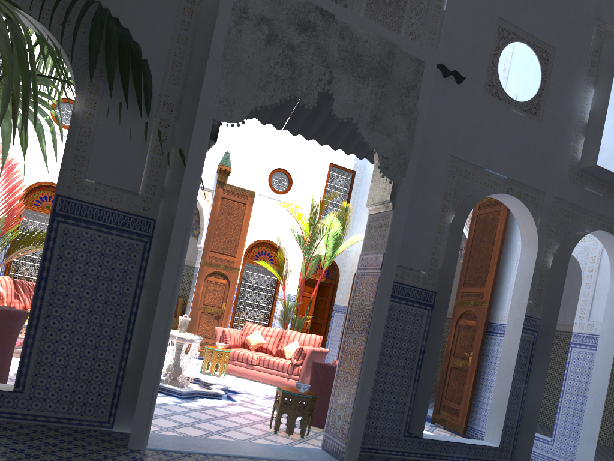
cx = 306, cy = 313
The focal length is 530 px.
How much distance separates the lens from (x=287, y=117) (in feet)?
11.9

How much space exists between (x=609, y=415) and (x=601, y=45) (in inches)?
170

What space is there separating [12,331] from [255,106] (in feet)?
6.87

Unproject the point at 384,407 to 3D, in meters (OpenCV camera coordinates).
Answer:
(0.49, 0.60, 3.35)

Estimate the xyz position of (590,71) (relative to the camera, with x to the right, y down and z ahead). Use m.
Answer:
(2.09, -1.79, 3.87)

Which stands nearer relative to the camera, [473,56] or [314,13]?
[314,13]

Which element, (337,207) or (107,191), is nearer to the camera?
(107,191)

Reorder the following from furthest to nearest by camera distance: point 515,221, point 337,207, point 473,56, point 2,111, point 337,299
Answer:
point 337,207, point 337,299, point 515,221, point 473,56, point 2,111

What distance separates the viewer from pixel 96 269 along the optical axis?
103 inches

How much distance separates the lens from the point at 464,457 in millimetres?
3640

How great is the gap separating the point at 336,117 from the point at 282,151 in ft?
17.3

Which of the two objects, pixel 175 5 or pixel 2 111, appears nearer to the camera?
pixel 2 111

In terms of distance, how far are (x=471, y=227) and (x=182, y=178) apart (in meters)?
3.83

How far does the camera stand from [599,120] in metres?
3.80

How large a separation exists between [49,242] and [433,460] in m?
2.67

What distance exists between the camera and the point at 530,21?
3606 millimetres

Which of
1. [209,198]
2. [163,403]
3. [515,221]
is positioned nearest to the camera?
[163,403]

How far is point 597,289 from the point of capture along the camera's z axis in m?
4.28

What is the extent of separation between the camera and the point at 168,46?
8.76 feet

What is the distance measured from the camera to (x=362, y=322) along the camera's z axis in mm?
3030

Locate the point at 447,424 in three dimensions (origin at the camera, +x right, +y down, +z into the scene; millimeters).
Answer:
(1447, 1147, 5429)

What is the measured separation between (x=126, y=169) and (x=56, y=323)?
0.83 metres

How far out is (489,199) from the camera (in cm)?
550
